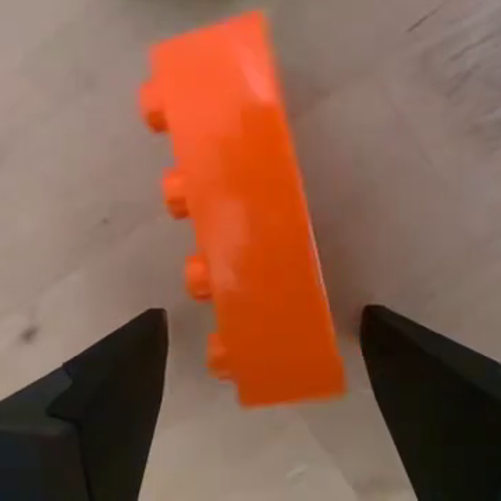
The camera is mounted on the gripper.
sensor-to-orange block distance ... 75 mm
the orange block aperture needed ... 19 mm
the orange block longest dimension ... 67 mm
